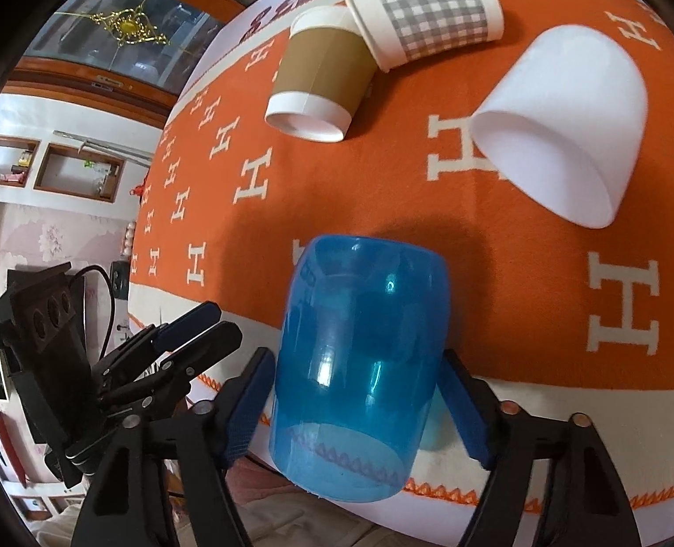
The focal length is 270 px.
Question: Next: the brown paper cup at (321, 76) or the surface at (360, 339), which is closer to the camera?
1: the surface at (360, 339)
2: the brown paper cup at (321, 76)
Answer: 1

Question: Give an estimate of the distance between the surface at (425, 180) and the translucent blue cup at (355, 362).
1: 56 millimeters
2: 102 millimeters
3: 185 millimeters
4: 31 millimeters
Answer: 2

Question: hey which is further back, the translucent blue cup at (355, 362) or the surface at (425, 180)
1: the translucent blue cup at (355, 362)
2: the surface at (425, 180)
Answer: 2

